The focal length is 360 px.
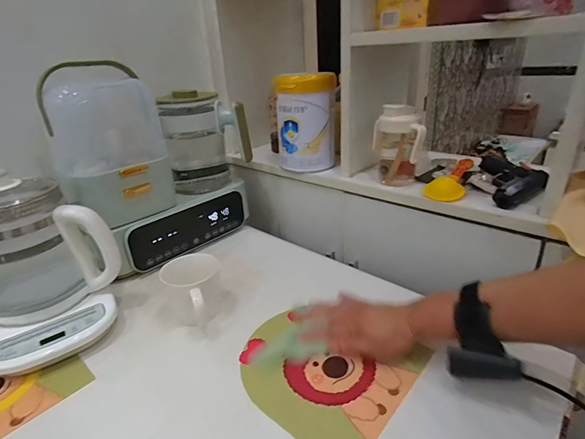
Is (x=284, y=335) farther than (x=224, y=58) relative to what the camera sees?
No

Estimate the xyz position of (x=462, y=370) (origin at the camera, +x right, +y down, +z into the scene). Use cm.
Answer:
(19.2, 17.0, 40.0)

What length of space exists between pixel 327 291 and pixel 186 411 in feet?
0.879

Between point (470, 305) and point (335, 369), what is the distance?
0.583 ft

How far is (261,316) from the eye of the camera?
546 mm

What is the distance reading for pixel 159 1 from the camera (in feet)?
2.565

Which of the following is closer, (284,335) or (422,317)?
(422,317)

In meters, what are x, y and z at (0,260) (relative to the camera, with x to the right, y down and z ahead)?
(-0.396, 0.056, 0.483)

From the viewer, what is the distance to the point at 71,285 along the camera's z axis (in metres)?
0.539

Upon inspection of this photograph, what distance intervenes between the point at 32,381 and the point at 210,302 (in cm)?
23.9

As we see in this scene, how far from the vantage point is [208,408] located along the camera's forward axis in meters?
0.402

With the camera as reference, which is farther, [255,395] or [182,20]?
[182,20]

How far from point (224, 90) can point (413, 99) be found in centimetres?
136.6

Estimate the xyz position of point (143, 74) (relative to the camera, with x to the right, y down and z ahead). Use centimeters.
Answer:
(-34.2, -33.4, 81.8)

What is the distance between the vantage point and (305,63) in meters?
1.164

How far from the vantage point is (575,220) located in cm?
46.4

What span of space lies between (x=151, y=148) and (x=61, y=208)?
212 millimetres

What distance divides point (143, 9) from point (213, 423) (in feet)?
2.686

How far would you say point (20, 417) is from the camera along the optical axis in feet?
1.344

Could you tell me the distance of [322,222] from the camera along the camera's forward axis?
81.3 cm

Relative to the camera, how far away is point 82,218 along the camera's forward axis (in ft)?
1.668

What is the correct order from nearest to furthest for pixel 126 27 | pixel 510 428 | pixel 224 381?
1. pixel 510 428
2. pixel 224 381
3. pixel 126 27

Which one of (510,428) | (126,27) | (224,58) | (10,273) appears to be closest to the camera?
(510,428)
